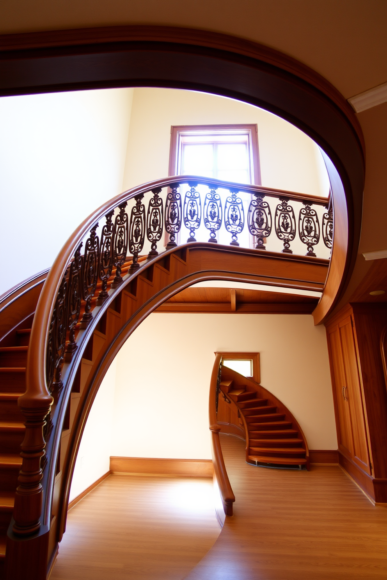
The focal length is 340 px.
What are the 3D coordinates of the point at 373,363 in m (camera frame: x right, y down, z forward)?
(2.31, 0.94, 4.39)

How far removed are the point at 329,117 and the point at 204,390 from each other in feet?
18.4

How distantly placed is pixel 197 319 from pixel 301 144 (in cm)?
477

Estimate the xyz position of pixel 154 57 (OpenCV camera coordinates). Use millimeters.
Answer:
(-164, -983, 1444)

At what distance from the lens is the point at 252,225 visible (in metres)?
4.89

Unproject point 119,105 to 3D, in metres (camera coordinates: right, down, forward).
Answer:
(-1.61, -4.00, 7.43)

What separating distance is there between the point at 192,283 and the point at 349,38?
335cm

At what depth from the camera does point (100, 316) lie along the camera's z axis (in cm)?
287

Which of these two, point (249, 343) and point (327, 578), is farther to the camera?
point (249, 343)

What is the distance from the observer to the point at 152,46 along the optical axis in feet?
4.60

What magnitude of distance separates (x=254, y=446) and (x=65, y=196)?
502 cm

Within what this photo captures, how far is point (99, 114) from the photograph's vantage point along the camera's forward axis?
6297mm

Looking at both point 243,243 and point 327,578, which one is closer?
point 327,578

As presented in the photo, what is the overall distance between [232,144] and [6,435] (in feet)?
25.4

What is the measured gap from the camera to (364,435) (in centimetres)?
441

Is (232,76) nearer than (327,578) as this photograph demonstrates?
Yes

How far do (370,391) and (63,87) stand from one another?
14.8 feet

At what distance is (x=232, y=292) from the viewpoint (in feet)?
19.1

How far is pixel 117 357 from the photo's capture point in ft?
22.1

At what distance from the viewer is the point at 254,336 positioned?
657 centimetres

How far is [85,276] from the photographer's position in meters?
2.83

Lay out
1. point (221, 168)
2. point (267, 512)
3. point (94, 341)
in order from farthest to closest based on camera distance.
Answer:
point (221, 168) > point (267, 512) > point (94, 341)

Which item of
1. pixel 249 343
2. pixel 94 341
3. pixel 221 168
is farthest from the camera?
pixel 221 168
